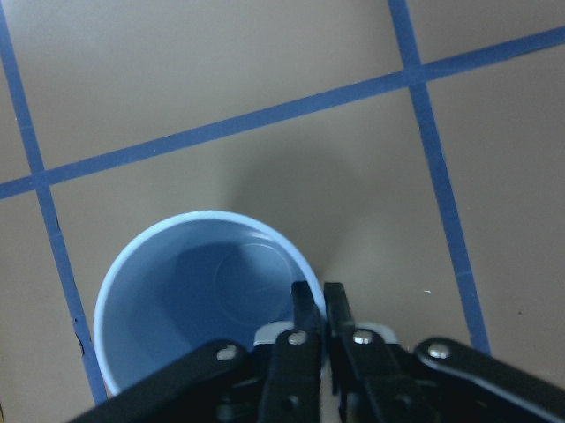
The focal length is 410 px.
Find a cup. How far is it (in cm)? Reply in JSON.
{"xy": [208, 275], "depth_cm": 22.6}
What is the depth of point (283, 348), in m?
0.110
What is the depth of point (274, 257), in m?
0.239
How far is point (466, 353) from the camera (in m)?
0.104
